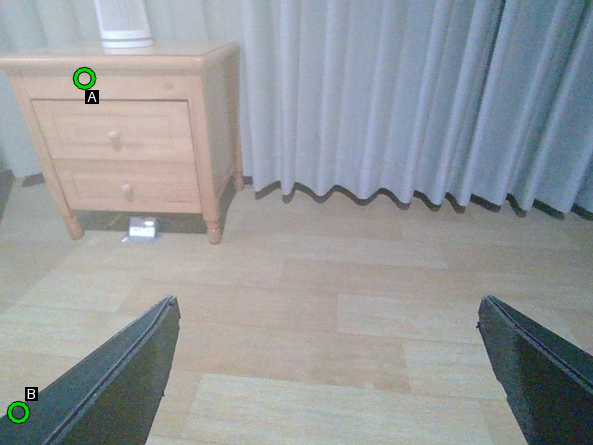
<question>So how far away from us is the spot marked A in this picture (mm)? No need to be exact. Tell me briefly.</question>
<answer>814mm, roughly.</answer>
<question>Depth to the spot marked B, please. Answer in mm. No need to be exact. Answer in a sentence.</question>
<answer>It's about 63mm away.</answer>
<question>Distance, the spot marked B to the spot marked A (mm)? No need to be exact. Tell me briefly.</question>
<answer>Around 937mm.</answer>
